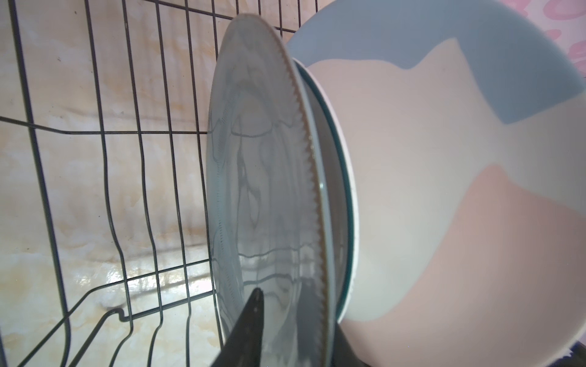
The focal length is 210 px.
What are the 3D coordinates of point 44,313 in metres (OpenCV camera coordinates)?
(-0.228, 0.115, 0.193)

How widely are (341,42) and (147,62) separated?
0.643 feet

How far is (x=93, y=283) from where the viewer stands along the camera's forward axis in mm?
207

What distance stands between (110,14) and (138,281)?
0.830 ft

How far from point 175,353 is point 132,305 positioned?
0.08 meters

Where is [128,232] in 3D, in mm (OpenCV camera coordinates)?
(-164, 48, 215)

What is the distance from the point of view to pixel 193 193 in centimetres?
23.7

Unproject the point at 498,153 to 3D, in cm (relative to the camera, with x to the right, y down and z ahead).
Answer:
(9.2, -1.2, 8.8)

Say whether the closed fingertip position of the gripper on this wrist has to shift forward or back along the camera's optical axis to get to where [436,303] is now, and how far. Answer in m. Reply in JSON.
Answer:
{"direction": "forward", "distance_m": 0.022}

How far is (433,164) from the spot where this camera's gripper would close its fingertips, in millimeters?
99

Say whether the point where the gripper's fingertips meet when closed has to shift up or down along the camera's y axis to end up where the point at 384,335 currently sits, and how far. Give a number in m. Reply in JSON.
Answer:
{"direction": "down", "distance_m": 0.051}

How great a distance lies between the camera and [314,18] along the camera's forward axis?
0.15 metres

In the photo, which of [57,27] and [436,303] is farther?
[57,27]

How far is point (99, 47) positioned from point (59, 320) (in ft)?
0.82

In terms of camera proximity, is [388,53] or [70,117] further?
[70,117]

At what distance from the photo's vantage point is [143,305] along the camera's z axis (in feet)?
0.74

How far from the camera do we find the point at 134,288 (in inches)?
8.72

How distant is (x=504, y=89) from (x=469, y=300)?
0.09m

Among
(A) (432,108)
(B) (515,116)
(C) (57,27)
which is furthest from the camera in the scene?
(C) (57,27)

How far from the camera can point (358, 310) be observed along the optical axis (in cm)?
16.1

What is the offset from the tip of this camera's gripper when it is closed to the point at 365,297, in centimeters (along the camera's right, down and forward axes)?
(6.1, 2.8, 5.8)

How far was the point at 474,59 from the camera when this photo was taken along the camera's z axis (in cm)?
8.9

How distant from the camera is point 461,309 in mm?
106

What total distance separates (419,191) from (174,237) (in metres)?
0.24

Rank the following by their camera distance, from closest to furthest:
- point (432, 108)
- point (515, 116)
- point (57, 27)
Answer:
point (515, 116)
point (432, 108)
point (57, 27)

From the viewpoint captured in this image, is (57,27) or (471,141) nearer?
(471,141)

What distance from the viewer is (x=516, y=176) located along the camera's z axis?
0.279 ft
